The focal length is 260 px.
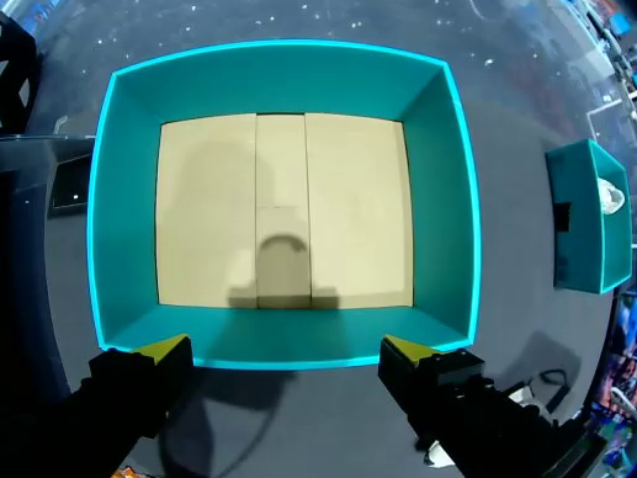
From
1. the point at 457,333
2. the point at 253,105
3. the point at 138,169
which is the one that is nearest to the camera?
the point at 457,333

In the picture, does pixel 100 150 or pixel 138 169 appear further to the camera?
pixel 138 169

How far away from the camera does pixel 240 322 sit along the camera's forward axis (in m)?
0.271

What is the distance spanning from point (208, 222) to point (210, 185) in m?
0.049

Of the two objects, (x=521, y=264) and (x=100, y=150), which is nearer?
(x=100, y=150)

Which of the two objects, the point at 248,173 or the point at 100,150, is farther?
the point at 248,173

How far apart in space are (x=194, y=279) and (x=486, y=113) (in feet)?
1.860

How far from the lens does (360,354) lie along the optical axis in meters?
0.206

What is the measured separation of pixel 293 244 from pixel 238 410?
10.59 inches

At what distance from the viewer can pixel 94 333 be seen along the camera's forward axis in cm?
29.4

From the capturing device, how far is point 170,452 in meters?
0.303

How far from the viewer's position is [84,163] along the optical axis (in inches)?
11.63

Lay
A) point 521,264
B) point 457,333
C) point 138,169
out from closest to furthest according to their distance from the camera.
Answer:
point 457,333, point 138,169, point 521,264

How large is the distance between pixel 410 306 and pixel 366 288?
7.3cm

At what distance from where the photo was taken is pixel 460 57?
374mm

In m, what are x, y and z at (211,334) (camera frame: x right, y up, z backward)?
(-0.106, -0.095, -0.233)

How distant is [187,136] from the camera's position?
315 millimetres

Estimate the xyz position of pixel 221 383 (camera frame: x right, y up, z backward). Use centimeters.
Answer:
(-13.9, -21.2, -32.0)

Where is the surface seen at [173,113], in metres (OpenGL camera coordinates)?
(-0.197, 0.176, -0.291)

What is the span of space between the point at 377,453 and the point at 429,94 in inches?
22.27

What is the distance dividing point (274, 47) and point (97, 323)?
12.57 inches

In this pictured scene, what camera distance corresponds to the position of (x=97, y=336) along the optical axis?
173mm

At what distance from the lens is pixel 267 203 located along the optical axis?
0.327m
